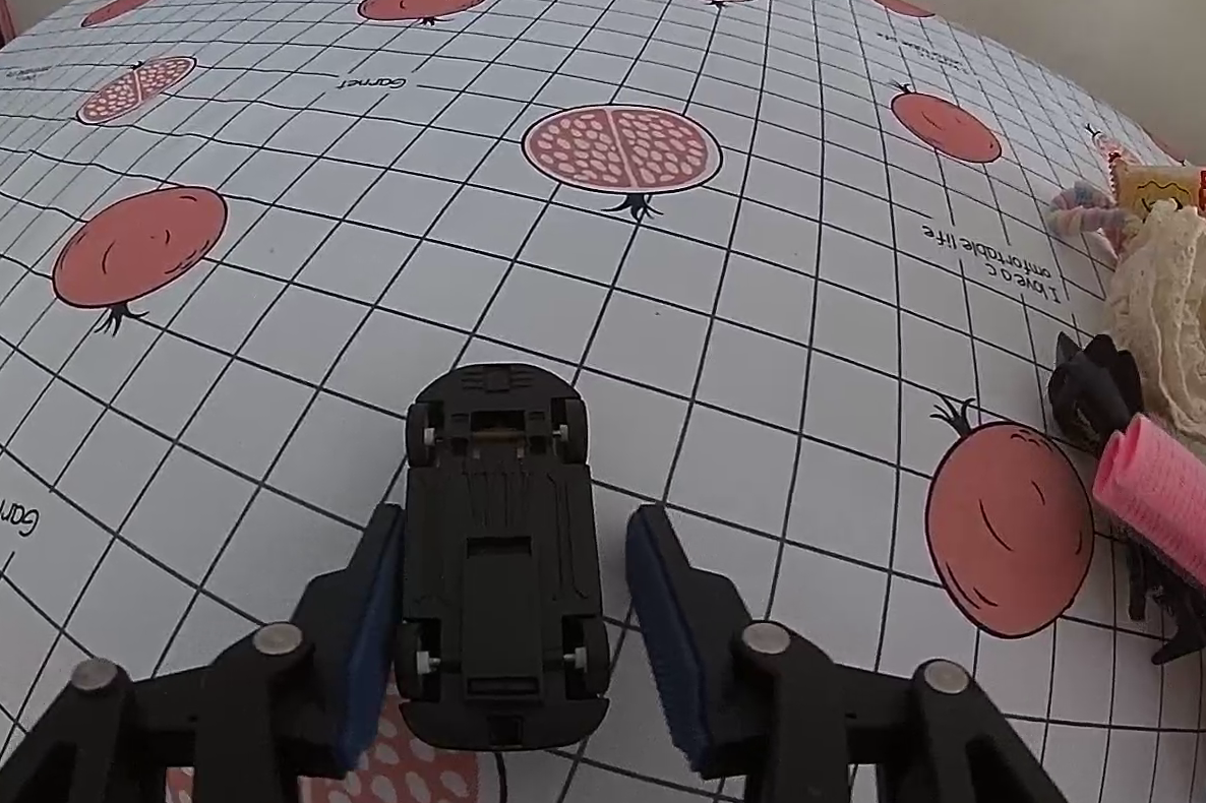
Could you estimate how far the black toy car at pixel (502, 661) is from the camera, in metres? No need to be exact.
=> About 0.09 metres.
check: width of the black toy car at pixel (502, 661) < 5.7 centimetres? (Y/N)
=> Y.
